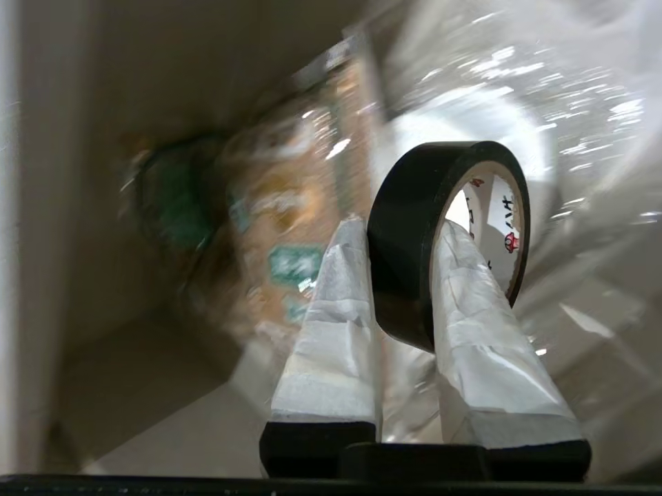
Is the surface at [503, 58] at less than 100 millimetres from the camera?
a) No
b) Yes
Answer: a)
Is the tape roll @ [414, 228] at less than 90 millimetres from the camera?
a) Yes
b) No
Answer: b)
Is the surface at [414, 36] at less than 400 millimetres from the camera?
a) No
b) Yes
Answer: b)
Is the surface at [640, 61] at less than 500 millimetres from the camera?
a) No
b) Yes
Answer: b)
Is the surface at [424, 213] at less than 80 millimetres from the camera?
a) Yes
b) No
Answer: b)
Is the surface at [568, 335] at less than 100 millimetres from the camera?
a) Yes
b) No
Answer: b)
